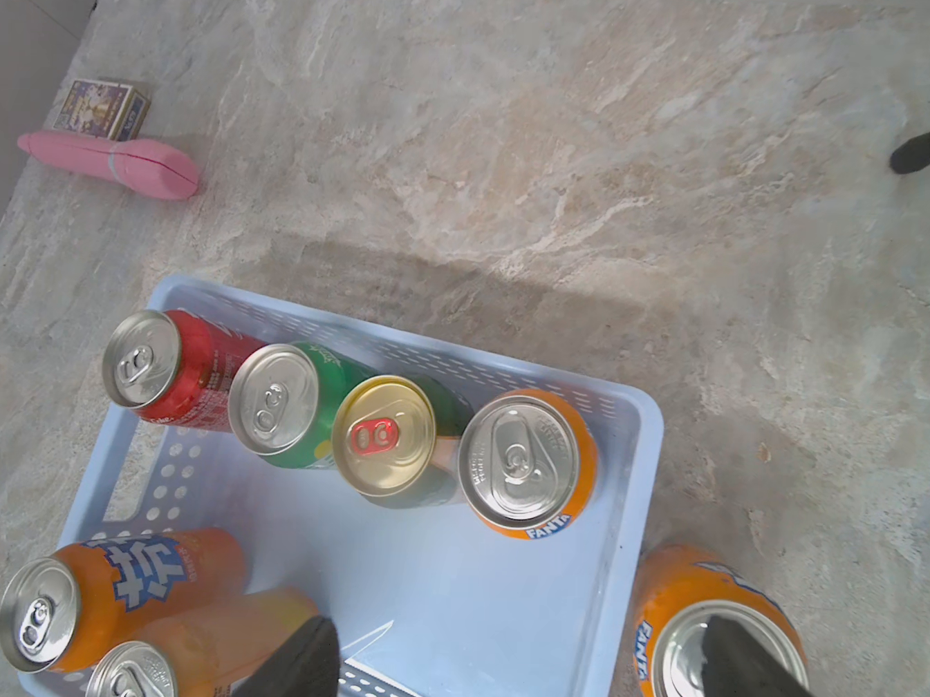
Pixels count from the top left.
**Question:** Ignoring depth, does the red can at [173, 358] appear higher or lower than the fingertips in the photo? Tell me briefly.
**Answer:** The red can at [173, 358] is higher in the photo.

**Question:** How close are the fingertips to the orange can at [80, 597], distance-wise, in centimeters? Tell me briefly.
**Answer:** Close to 28.8 cm.

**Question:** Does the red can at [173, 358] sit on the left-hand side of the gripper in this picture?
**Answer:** yes

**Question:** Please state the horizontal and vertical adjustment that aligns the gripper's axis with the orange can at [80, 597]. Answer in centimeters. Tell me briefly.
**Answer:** You'd move 23.6 cm left and 12.3 cm down.

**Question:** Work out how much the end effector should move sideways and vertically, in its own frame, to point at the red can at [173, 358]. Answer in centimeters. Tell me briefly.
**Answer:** Move 19.9 cm left and 2.3 cm down.

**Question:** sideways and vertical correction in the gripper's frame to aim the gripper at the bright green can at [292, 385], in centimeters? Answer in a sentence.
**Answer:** It's 12.0 cm left and 2.6 cm down in the gripper's frame.

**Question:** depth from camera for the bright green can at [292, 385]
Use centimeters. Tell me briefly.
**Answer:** I'd say 24.4 cm.

